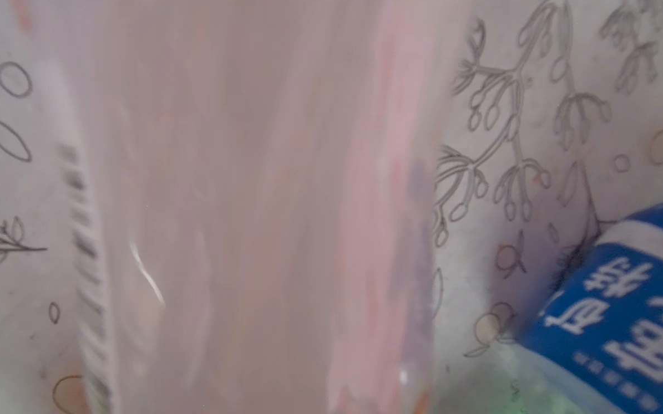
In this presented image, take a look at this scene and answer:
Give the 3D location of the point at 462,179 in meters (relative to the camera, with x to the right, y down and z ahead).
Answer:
(0.033, -0.006, 0.108)

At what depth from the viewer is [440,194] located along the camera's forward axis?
0.11m

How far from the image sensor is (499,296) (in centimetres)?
11.8

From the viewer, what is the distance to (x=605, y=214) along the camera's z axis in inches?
4.97

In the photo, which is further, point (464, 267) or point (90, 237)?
point (464, 267)

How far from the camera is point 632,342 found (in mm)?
84

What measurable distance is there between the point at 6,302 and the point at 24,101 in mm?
42

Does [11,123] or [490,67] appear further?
[490,67]

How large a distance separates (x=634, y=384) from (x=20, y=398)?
132 millimetres

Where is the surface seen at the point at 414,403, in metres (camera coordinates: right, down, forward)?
(0.024, 0.056, 0.113)

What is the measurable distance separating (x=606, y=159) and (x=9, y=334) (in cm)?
16.3

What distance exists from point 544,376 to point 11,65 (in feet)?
0.45

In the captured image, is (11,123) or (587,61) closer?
(11,123)

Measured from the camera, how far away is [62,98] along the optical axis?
0.07m

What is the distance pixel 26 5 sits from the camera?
0.07 metres

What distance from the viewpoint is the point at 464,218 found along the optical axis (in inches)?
4.33

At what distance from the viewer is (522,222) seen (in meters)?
0.12

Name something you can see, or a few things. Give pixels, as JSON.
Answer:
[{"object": "red label", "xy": [254, 199]}]
